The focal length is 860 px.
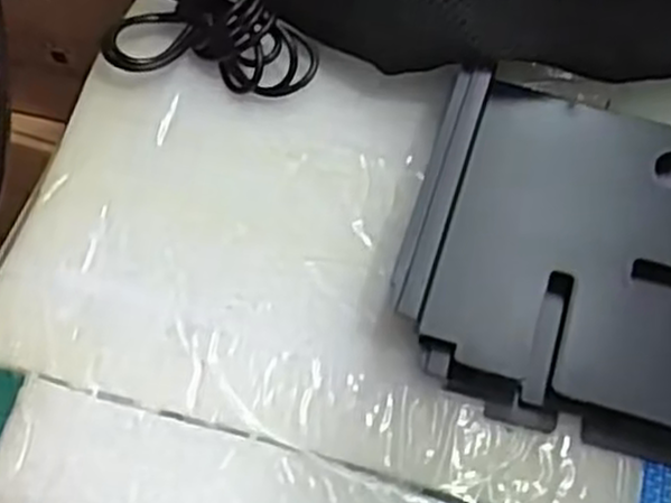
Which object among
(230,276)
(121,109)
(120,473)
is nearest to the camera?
(120,473)

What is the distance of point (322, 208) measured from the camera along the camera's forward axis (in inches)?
14.01

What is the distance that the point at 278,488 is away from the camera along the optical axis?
30.6cm

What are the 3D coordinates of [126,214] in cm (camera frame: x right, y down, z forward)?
(-8.6, -1.5, 35.9)

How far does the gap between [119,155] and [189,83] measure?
45mm

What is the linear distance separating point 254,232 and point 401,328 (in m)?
0.071

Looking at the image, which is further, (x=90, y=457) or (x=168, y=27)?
(x=168, y=27)

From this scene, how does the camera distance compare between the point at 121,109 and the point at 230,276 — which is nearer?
the point at 230,276

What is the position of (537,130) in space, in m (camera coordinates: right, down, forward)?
(0.083, -0.050, 0.351)

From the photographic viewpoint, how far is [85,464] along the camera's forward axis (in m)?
0.310

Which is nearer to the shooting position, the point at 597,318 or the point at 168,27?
the point at 597,318

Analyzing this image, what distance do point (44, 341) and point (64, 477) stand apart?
5.1cm

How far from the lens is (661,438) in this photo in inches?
11.77

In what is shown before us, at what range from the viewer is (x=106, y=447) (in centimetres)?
31.3

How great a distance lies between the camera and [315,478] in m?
0.308

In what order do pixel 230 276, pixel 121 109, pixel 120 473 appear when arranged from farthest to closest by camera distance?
pixel 121 109 → pixel 230 276 → pixel 120 473

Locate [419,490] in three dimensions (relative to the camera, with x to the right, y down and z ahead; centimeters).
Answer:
(2.9, 8.3, 30.7)

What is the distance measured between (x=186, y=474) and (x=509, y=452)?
0.373 ft

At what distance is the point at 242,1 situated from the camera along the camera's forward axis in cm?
36.7

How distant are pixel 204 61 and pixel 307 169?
69 mm

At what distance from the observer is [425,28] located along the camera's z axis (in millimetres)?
362

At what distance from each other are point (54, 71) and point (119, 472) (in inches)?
17.98

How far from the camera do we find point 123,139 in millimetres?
374
